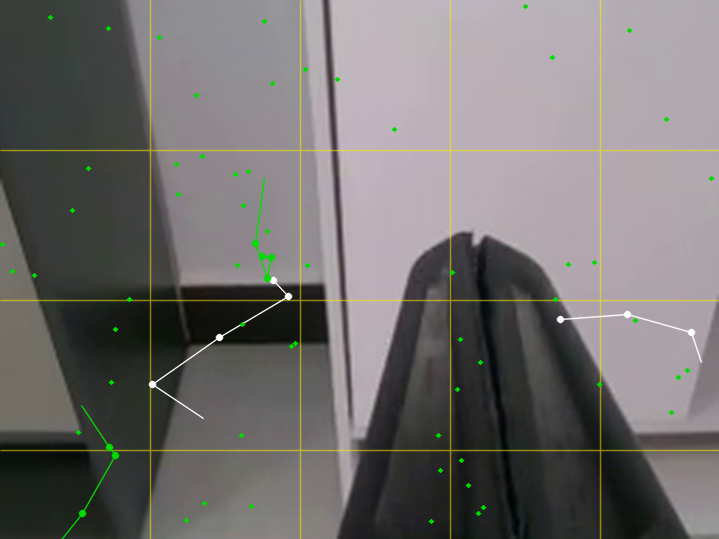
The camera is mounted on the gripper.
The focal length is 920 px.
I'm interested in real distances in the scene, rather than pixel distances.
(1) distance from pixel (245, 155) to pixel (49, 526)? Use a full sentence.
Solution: In the real scene, pixel (245, 155) and pixel (49, 526) are separated by 34.6 centimeters, point to point.
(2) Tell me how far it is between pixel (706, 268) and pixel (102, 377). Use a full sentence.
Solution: A straight line from pixel (706, 268) to pixel (102, 377) would be 41.9 centimeters long.
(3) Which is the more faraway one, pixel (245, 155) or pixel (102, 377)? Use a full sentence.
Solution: From the camera's viewpoint, the farther of pixel (245, 155) and pixel (102, 377) is pixel (245, 155).
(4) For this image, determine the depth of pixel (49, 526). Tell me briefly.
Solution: Measured from the camera, pixel (49, 526) is 74.4 centimeters away.
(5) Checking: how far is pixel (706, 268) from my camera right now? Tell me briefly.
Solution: Along the camera's viewing axis, pixel (706, 268) is 56.8 centimeters out.
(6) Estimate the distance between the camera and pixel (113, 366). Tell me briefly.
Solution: Looking through the camera, pixel (113, 366) is about 71.2 centimeters away.
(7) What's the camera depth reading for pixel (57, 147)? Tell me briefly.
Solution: Pixel (57, 147) sits 60.2 centimeters from the camera.
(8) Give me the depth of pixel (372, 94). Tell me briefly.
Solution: Pixel (372, 94) lies at roughly 50.0 centimeters from the camera.
